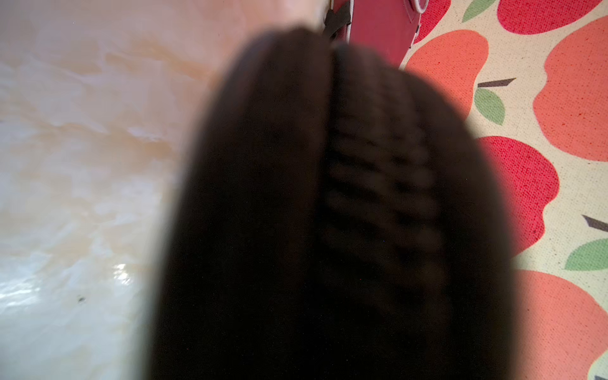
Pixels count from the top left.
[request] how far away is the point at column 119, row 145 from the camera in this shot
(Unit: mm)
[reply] 119
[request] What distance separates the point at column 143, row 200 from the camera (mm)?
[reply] 134
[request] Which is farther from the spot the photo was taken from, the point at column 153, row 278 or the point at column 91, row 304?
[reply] point at column 153, row 278
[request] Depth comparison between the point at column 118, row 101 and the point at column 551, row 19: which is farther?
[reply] point at column 551, row 19
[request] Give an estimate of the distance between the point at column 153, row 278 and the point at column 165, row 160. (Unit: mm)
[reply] 78
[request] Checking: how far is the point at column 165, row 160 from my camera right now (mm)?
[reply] 138
